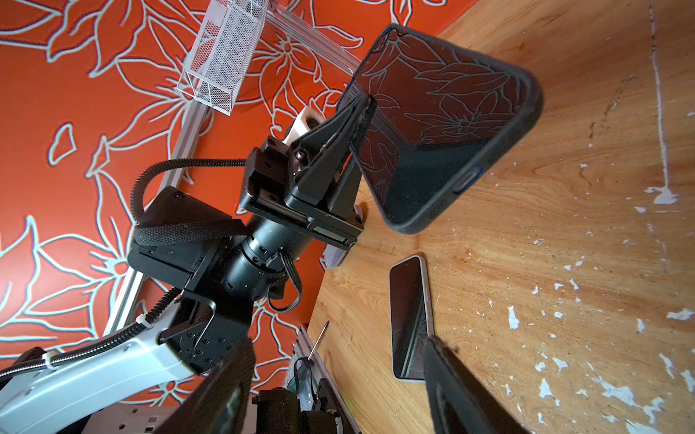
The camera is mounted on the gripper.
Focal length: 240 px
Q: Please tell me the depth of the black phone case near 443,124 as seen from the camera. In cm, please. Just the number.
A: 11
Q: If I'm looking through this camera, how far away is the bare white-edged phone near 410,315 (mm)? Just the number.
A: 339
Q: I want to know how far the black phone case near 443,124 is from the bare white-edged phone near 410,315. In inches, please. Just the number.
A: 12
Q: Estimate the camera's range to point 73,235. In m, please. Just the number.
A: 0.51
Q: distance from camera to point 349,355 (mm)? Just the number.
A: 453
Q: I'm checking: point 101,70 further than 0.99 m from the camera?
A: nope
